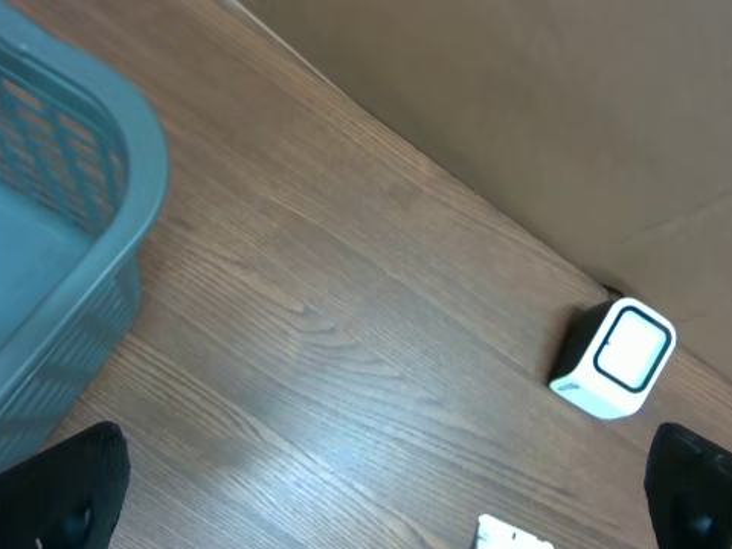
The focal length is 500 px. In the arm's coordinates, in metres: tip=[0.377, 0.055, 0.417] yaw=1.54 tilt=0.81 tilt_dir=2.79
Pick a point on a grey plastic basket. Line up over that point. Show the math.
Grey plastic basket: pixel (29, 145)
Spot straight below the gripper: (239, 433)
Gap right in the image ≈ -0.172 m
Gap up in the image ≈ 0.194 m
Image right, in the arm's axes = (cos(yaw), sin(yaw)) = (cos(1.54), sin(1.54)) = (0.031, 1.000)
Image up, in the arm's axes = (-sin(yaw), cos(yaw)) = (-1.000, 0.031)
Move = gap right × image right + gap up × image up = -0.172 × (0.031, 1.000) + 0.194 × (-1.000, 0.031) = (-0.199, -0.166) m
New position = tip + move = (0.377, 0.055) + (-0.199, -0.166) = (0.178, -0.111) m
Distance to move = √((-0.199)² + (-0.166)²) = 0.259 m
Lined up to begin with (within 0.02 m)? 0.259 ≥ 0.02, so no
